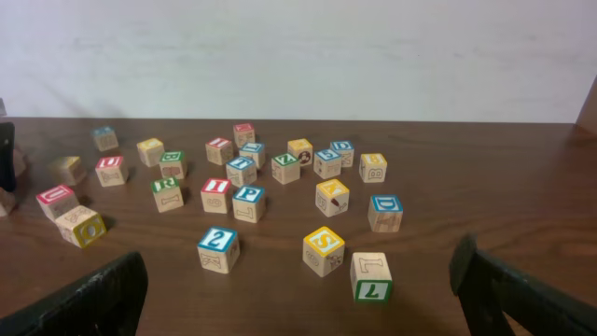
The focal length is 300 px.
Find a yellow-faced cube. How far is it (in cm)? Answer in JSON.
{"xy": [322, 243], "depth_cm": 28.1}
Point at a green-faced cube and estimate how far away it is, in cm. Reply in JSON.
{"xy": [369, 270], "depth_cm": 25.8}
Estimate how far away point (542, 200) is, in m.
0.383
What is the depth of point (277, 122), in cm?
60.3
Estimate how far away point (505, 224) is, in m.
0.346
